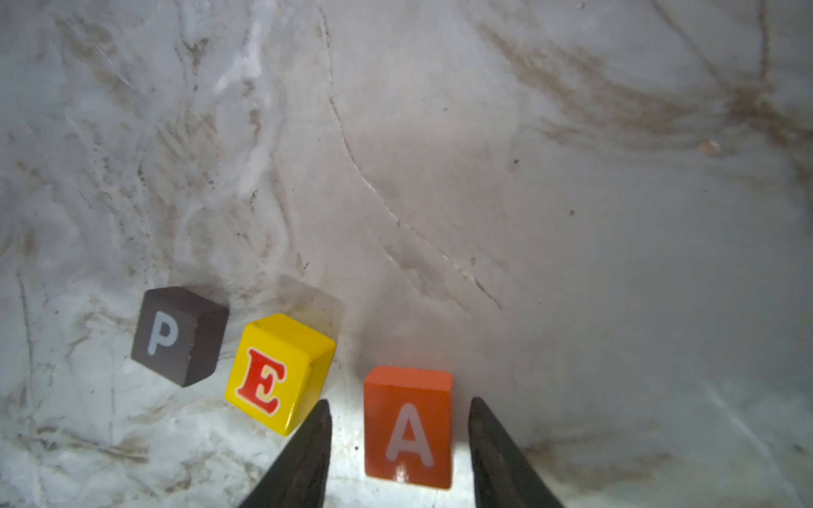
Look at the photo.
[request] gripper aperture needed for the block at <407, 396>? Roughly is fine. Answer in a sentence.
[reply] It measures about 29 mm.
